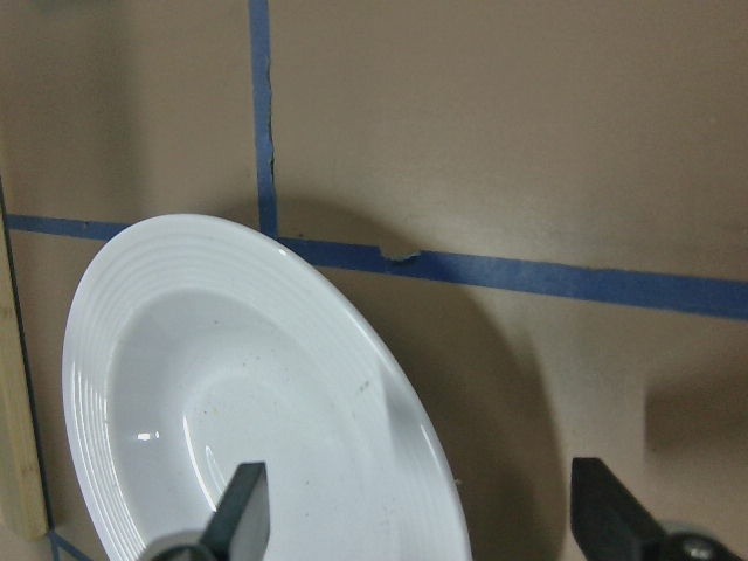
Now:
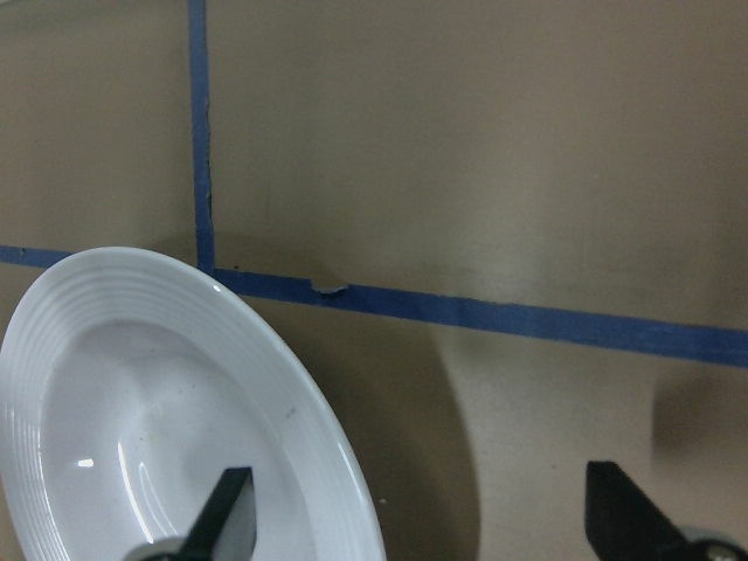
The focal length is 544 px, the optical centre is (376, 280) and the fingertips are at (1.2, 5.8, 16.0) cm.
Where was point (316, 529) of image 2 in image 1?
[390, 508]
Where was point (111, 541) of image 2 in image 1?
[177, 513]
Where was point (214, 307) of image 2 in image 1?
[281, 277]
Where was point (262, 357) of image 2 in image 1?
[333, 325]
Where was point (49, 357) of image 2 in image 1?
[114, 328]
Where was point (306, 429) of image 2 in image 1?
[380, 403]
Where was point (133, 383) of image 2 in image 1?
[198, 355]
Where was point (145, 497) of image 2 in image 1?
[210, 470]
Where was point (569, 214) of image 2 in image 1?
[678, 166]
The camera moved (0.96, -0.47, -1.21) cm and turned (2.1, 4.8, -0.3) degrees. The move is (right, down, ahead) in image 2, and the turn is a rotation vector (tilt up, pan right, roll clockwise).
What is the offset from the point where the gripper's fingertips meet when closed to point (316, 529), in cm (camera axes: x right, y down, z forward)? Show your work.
Same point in image 1: (390, 508)
Lens distortion: small
With the camera's turn undone = (390, 508) rotated by (-2.1, -4.8, 0.3) degrees = (343, 532)
Shift in x = 343 - 316 = 27 px
Pixels from centre = 343 - 376 = -33 px
Depth = (focal length * move right - pixels from centre * move ahead) / shift = (544 * 0.96 - (-33) * (-1.21)) / 27 = (522.24 - 39.93) / 27 = 482.31 / 27 = 17.9 cm
Right of the camera = (x - centre x) * depth / focal length = (316 - 376) * 17.9 / 544 = -2.0 cm
Down from the camera = (y - centre y) * depth / focal length = (529 - 280) * 17.9 / 544 = 8.2 cm
From the fingertips = (right, down, depth) - fingertips = (-2.0, 8.2, 17.9) - (1.2, 5.8, 16.0) = (-3.2, 2.4, 1.9) cm
Would the fingertips close on that exact spot? no
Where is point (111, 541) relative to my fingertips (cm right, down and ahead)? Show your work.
Same point in image 1: (177, 513)
Lens distortion: small
With the camera's turn undone = (177, 513) rotated by (-2.1, -4.8, 0.3) degrees = (118, 545)
Shift in x = 118 - 111 = 7 px, too small to triangulate
Depth: about 26.8 cm
Right of the camera = (x - centre x) * depth / focal length = (111 - 376) * 26.8 / 544 = -13.1 cm
Down from the camera = (y - centre y) * depth / focal length = (541 - 280) * 26.8 / 544 = 12.9 cm
From the fingertips = (right, down, depth) - fingertips = (-13.1, 12.9, 26.8) - (1.2, 5.8, 16.0) = (-14.3, 7.1, 10.8) cm
Would the fingertips close on that exact spot? no
